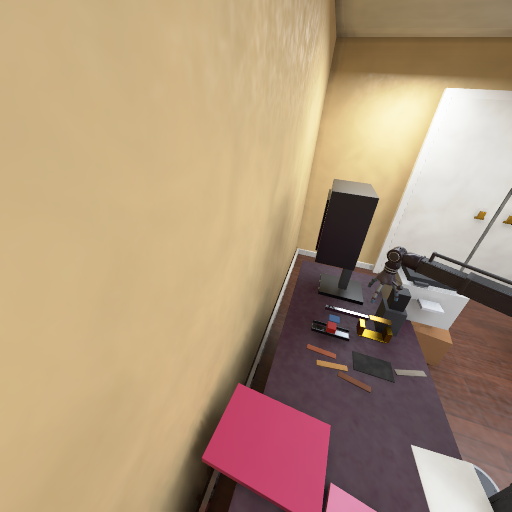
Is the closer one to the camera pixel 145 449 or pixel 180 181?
pixel 180 181

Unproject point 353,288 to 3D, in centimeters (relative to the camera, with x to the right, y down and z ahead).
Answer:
(75.9, 25.3, 177.6)

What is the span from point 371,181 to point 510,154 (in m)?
1.36

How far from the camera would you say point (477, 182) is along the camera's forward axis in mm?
2681

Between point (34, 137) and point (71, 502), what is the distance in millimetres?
565

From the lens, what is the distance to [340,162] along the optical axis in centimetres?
319.4

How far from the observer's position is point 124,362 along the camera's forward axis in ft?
1.42

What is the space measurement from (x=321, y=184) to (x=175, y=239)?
3.29 metres

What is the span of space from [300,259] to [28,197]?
3.64 m

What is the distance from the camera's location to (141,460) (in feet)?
1.89

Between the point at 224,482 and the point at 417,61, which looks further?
the point at 417,61

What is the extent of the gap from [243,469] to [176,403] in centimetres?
36.5

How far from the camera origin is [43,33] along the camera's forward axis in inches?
8.65

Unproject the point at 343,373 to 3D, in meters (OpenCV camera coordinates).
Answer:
(0.447, 0.600, 1.166)

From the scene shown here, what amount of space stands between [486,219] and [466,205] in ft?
0.99

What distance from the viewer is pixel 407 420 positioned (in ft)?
3.29

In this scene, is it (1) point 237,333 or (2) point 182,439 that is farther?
(1) point 237,333

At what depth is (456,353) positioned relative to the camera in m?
2.33

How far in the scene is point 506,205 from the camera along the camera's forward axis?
2.69 meters

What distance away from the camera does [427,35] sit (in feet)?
7.81

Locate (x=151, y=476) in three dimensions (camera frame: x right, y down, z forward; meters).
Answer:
(-0.297, 0.626, 0.648)

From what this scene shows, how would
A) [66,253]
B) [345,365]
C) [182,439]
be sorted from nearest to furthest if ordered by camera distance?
[66,253], [182,439], [345,365]

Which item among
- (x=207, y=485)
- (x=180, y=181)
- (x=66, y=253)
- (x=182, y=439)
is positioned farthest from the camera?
(x=207, y=485)
